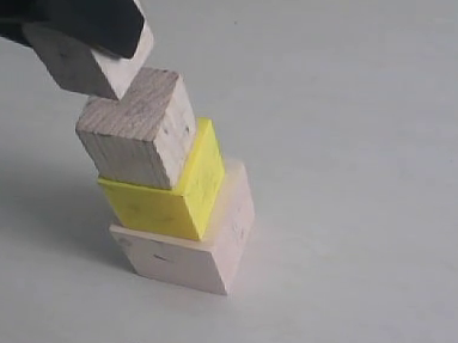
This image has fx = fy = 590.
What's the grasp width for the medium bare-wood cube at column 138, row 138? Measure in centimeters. 7.1 centimeters
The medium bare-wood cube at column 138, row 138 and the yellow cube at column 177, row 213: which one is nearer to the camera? the medium bare-wood cube
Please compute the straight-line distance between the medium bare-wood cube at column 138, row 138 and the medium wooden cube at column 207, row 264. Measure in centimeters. 13.5 centimeters
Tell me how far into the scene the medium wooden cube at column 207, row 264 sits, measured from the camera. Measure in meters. 0.427 meters
